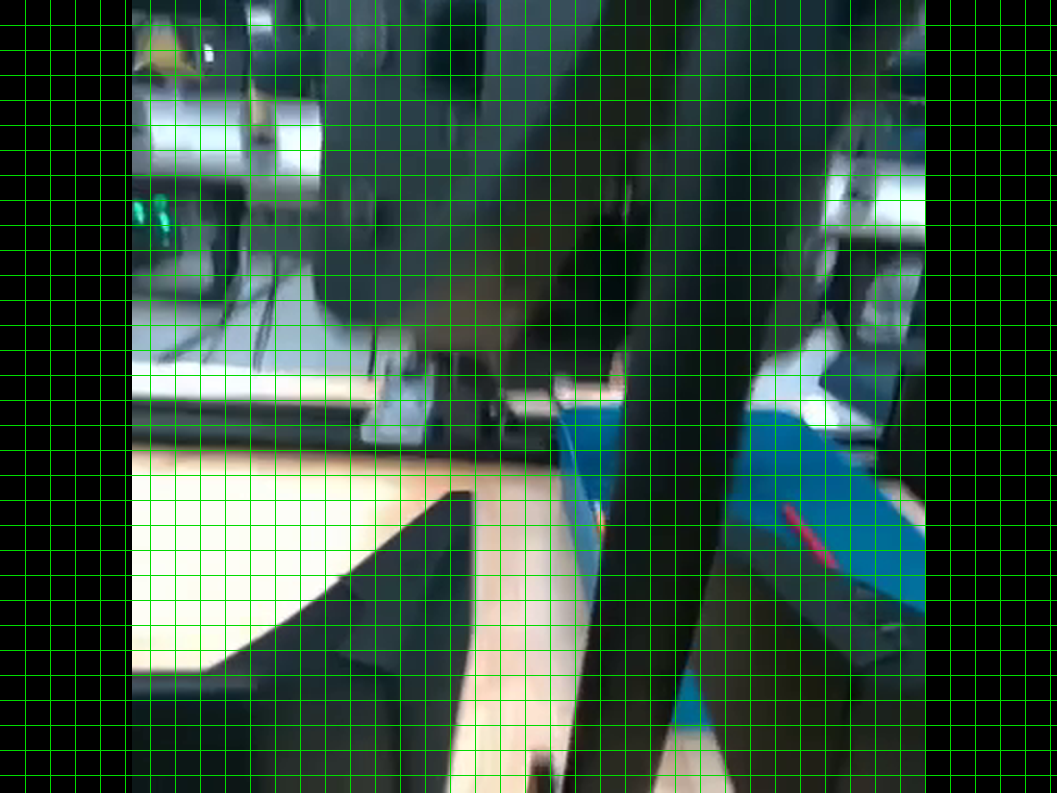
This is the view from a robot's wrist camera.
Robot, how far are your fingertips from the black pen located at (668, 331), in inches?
2.4 inches
